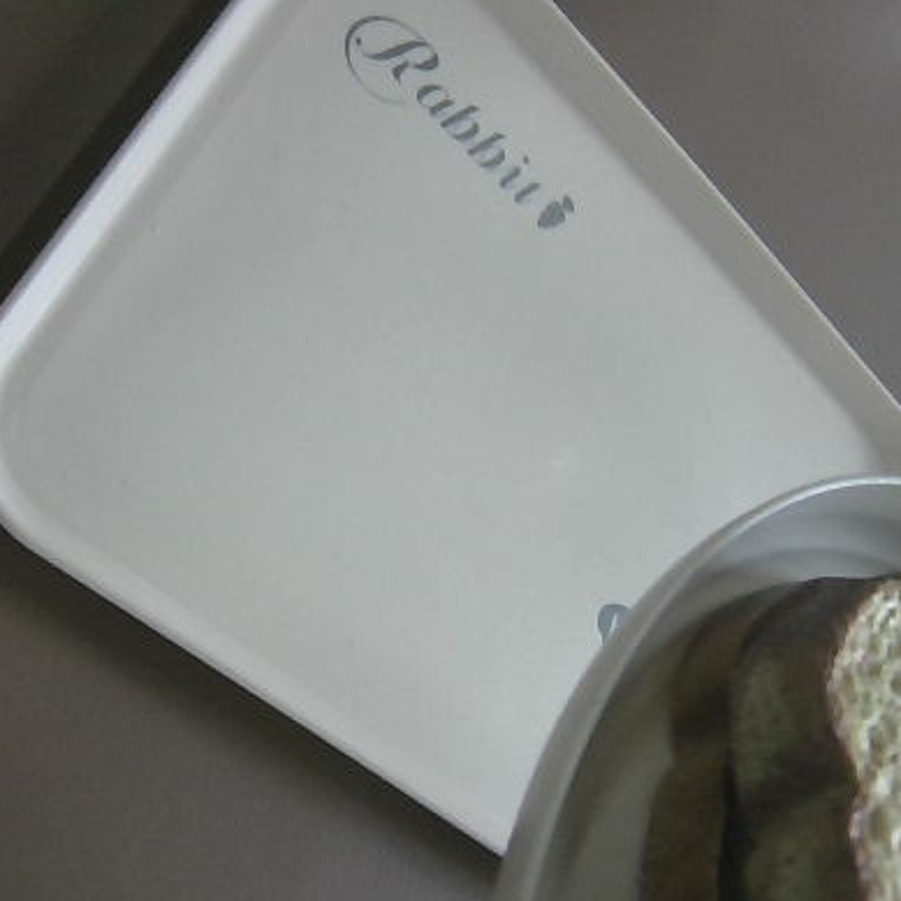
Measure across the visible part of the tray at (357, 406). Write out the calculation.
Actual size ≈ 18.8 cm
Opposite edges: (147, 117), (591, 615)
Size in the image = √((591 - 147)² + (615 - 117)²) = 667 px
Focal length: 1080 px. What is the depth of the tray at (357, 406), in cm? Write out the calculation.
Distance = focal length · actual size / size in the image = 1080 · 18.8 / 667 = 30.4 cm
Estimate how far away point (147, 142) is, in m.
0.258
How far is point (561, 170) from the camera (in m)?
0.341
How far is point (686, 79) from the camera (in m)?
0.378
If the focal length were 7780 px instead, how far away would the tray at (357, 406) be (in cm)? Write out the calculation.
Distance = focal length · actual size / size in the image = 7780 · 18.8 / 667 = 219.3 cm
